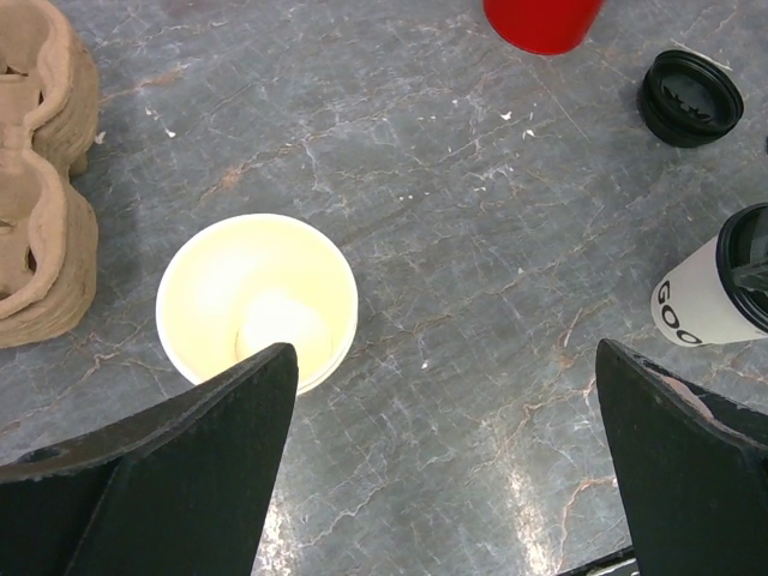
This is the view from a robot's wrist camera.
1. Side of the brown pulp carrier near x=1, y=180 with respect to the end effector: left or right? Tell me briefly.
I'm going with left.
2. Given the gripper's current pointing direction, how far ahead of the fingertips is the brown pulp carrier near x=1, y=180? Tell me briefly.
Approximately 5.9 inches.
